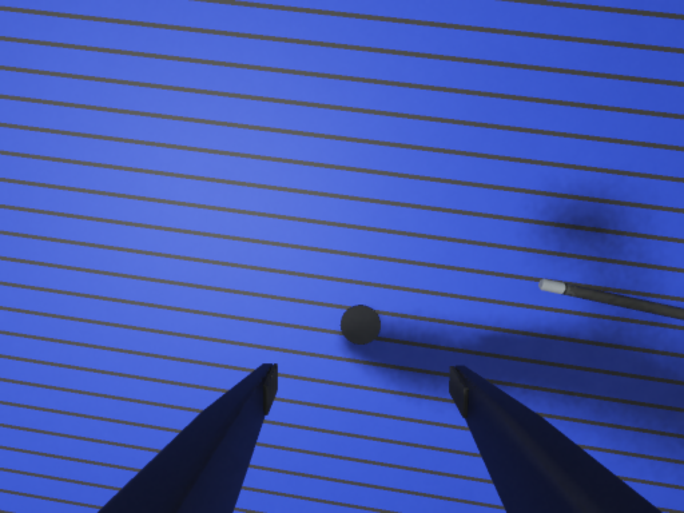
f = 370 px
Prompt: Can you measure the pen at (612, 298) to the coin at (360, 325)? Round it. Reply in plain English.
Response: Measured point to point, the pen at (612, 298) and the coin at (360, 325) are 15 cm apart.

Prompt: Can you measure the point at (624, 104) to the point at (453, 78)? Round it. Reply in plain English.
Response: Measured point to point, the point at (624, 104) and the point at (453, 78) are 10 cm apart.

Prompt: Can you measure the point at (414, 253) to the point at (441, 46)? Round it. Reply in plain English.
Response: Measured point to point, the point at (414, 253) and the point at (441, 46) are 12 cm apart.

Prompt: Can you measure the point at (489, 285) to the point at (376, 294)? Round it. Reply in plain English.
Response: Measured point to point, the point at (489, 285) and the point at (376, 294) are 7 cm apart.

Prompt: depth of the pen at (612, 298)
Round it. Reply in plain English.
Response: Looking through the camera, the pen at (612, 298) is about 22 cm away.

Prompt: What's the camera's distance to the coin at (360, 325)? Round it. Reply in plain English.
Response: Along the camera's viewing axis, the coin at (360, 325) is 24 cm out.

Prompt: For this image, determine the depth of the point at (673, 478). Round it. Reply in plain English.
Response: Measured from the camera, the point at (673, 478) is 24 cm away.

